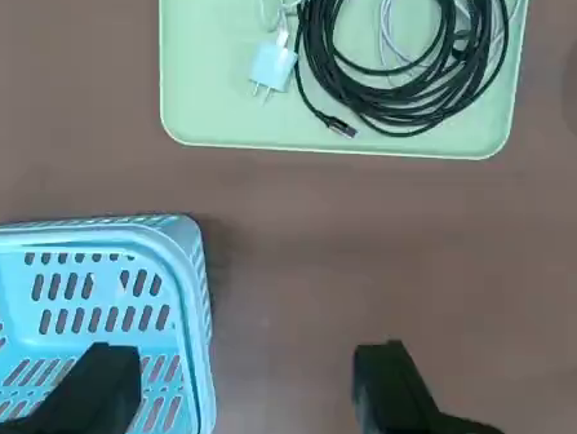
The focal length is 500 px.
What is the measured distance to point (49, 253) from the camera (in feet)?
1.991

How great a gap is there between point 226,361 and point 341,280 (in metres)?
0.178

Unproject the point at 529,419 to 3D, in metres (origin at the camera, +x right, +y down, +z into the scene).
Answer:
(0.298, 0.250, 0.628)

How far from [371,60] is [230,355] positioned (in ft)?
1.278

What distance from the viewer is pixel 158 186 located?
57.6cm

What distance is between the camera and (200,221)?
58.4cm

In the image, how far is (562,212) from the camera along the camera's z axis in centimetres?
55.7

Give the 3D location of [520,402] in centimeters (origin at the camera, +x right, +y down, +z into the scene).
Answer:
(28.5, 22.7, 62.3)

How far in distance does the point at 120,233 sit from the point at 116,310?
0.254 m

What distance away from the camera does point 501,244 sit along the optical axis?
1.873 ft

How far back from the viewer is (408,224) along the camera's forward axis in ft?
1.873

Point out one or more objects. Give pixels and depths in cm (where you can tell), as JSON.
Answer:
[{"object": "blue basket", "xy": [31, 318], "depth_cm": 62.9}, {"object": "coiled black cable", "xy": [407, 27]}, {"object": "green tray", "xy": [208, 74], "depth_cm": 53.8}, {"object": "whitish charger", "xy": [270, 69], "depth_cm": 53.2}]

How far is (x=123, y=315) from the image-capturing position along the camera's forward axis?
62.2 centimetres

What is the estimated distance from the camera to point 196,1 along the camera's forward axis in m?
0.518

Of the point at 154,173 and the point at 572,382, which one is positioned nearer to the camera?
the point at 154,173

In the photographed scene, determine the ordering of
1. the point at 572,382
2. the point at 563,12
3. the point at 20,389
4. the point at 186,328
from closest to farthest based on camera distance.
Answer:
the point at 186,328 < the point at 563,12 < the point at 20,389 < the point at 572,382

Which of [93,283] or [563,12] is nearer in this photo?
[563,12]

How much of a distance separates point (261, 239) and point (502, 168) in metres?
0.281
